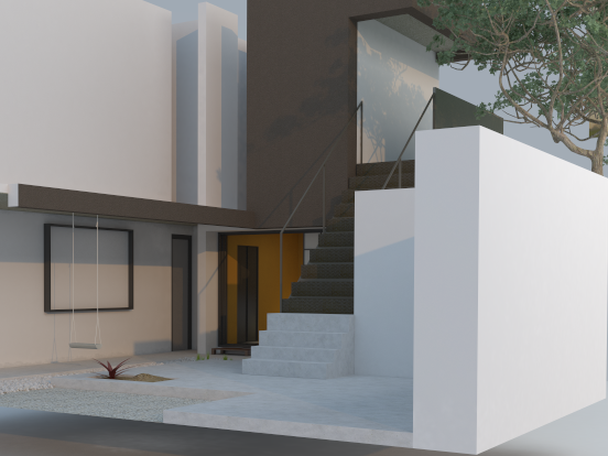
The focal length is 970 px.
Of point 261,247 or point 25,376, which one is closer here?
point 25,376

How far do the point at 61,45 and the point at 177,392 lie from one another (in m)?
6.41

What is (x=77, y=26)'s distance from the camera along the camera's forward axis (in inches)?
578

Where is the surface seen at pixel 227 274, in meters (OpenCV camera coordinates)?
(-1.30, 0.79, 16.52)

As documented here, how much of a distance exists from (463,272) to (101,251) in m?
8.88

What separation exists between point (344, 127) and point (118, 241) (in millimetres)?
3964

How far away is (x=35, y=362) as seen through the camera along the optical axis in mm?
13587

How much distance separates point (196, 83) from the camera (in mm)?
17289

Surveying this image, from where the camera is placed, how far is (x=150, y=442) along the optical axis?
11.2 m

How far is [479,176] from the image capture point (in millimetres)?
7149

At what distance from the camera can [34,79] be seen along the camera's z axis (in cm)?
1382

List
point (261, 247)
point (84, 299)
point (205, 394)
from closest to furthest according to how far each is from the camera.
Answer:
point (205, 394) < point (84, 299) < point (261, 247)

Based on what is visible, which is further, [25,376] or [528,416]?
[25,376]

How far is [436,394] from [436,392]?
0.05 feet

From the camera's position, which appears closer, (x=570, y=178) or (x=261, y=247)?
(x=570, y=178)

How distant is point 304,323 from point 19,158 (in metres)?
4.75

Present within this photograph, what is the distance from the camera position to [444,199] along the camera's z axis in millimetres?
7255

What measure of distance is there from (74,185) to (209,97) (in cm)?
302

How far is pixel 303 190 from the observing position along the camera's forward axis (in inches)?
585

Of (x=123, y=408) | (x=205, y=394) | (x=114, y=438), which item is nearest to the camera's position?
(x=123, y=408)

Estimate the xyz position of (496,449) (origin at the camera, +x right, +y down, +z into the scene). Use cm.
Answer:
(216, 250, 1102)

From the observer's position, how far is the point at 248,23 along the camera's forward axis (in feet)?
50.8

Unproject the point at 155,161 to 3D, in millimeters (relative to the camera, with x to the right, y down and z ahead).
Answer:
(-2480, -1117, 16274)
